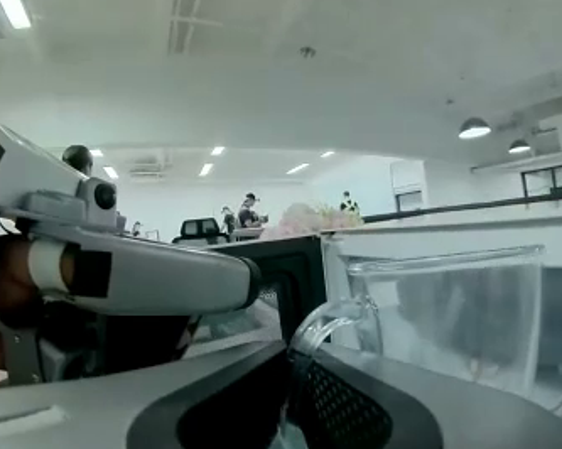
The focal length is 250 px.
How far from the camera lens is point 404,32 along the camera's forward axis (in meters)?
2.752

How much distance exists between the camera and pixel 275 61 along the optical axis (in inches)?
131.22

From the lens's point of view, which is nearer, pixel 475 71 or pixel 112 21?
pixel 112 21

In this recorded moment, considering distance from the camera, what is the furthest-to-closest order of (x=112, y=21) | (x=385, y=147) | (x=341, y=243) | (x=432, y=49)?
1. (x=385, y=147)
2. (x=432, y=49)
3. (x=112, y=21)
4. (x=341, y=243)

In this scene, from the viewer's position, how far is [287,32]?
110.44 inches

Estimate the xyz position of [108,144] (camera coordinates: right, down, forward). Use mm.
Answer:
(-2172, -991, 2812)

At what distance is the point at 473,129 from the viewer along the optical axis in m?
3.303

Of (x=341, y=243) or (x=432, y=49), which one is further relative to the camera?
(x=432, y=49)

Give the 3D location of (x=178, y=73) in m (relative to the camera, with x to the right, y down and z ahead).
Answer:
(-1.368, -1.966, 2.939)

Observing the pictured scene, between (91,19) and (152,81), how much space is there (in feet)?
3.531

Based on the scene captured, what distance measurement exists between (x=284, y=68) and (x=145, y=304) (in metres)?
4.039

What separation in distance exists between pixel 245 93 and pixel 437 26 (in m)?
2.856

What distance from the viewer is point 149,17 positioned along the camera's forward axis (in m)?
2.214

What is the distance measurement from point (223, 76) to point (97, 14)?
5.778ft

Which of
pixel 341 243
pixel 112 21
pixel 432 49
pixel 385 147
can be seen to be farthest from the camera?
pixel 385 147

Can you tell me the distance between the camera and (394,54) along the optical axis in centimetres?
315.8

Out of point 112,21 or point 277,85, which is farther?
point 277,85

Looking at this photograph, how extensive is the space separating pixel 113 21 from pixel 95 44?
1.584 feet

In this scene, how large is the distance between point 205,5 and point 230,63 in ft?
2.893

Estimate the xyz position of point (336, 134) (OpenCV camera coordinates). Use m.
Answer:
(0.933, -1.528, 4.091)

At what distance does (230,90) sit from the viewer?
10.668 feet

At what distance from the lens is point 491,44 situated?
2.652 m

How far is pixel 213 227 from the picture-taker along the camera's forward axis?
2.304m
